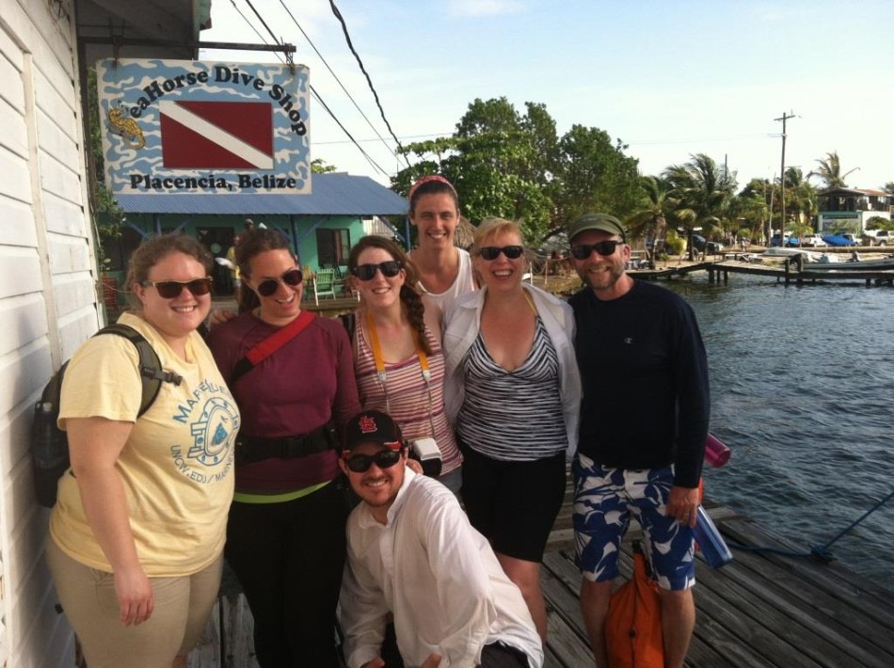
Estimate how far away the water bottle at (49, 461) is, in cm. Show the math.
Opposite edges: (39, 400), (50, 509)
Real size ≈ 34.7 cm
Size in pixels = √((50 − 39)² + (509 − 400)²) = 110 px
Focal length ≈ 630 px
Depth = focal length × real size ÷ size in pixels = 630 × 34.7 ÷ 110 = 198.7 cm
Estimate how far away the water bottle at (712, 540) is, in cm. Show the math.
Opposite edges: (697, 508), (729, 562)
Real size ≈ 29.6 cm
Size in pixels = √((729 − 697)² + (562 − 508)²) = 63 px
Depth = focal length × real size ÷ size in pixels = 630 × 29.6 ÷ 63 = 296.0 cm
